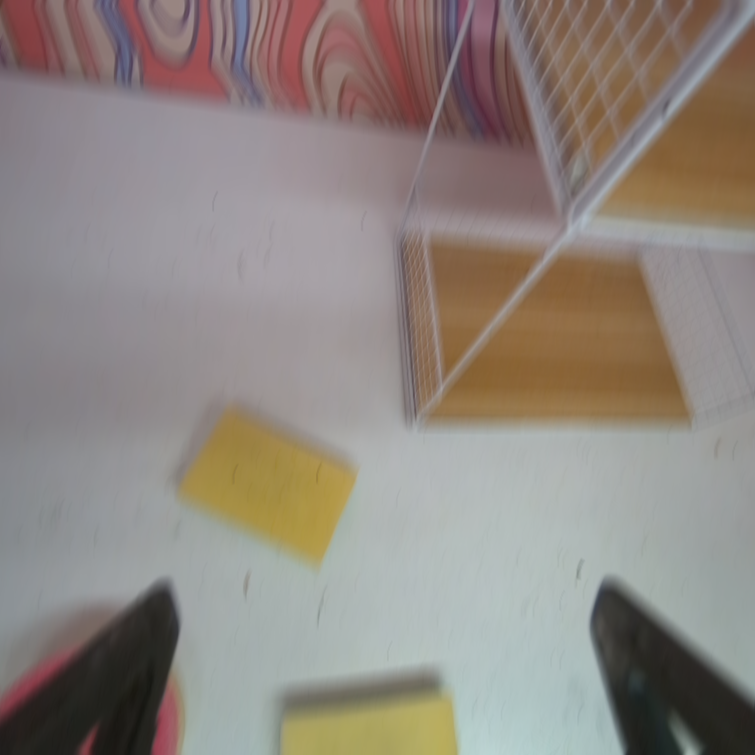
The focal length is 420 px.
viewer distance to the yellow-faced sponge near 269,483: 31 cm
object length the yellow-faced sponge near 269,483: 13 cm
